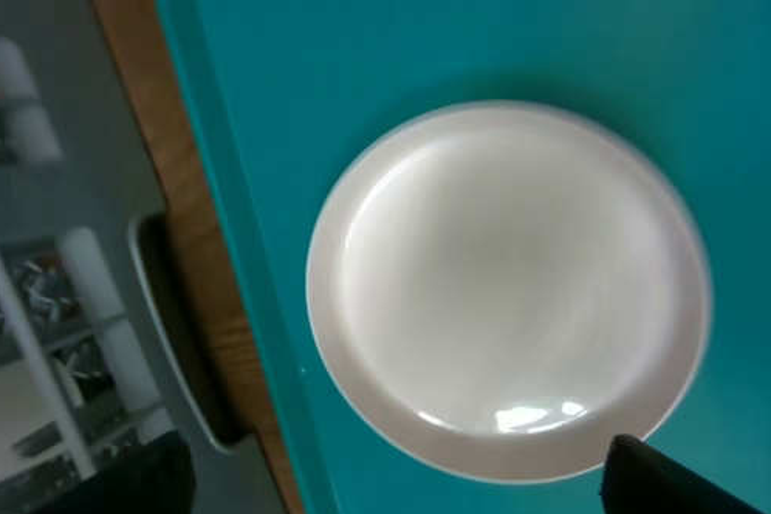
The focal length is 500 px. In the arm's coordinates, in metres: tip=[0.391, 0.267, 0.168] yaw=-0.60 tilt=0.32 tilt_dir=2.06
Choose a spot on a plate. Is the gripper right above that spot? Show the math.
Plate: pixel (510, 287)
Where the gripper would land: (493, 258)
Gap right in the image ≈ 0.009 m
Gap up in the image ≈ -0.015 m
Image right, in the arm's axes = (cos(yaw), sin(yaw)) = (cos(-0.60), sin(-0.60)) = (0.825, -0.565)
Image up, in the arm's axes = (-sin(yaw), cos(yaw)) = (0.565, 0.825)
Move = gap right * image right + gap up * image up = 0.009 * (0.825, -0.565) + (-0.015) * (0.565, 0.825) = (-0.001, -0.017) m
Goal = tip + move = (0.391, 0.267) + (-0.001, -0.017) = (0.390, 0.250) m
Distance to move = sqrt((-0.001)^2 + (-0.017)^2) = 0.017 m
Lined up (within 0.02 m)? 0.017 < 0.02, so yes
